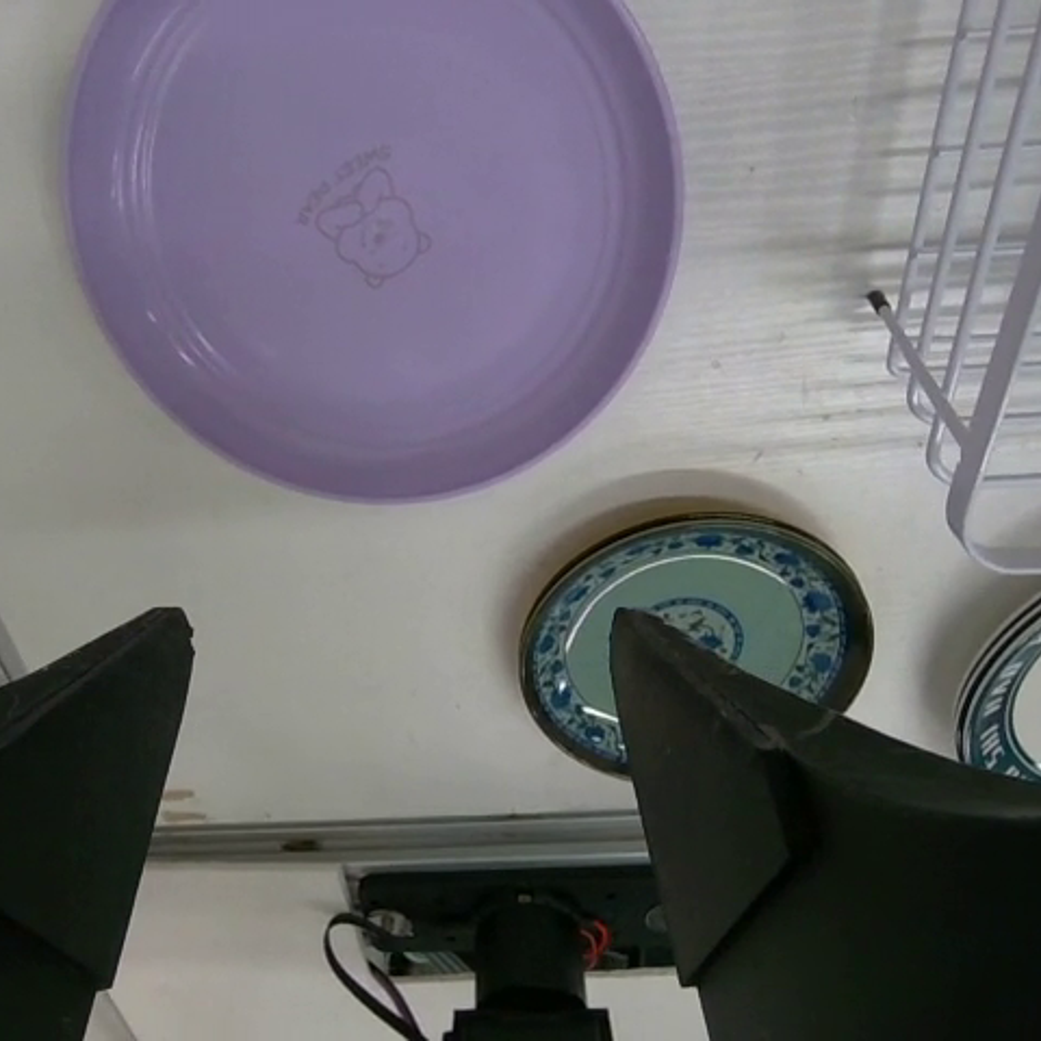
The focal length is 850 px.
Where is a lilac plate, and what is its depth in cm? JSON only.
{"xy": [374, 228], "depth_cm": 29.6}
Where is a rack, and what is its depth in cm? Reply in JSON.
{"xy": [1000, 348], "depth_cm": 19.9}
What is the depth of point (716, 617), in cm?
37.4
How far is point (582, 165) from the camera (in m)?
0.281
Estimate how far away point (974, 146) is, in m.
0.259
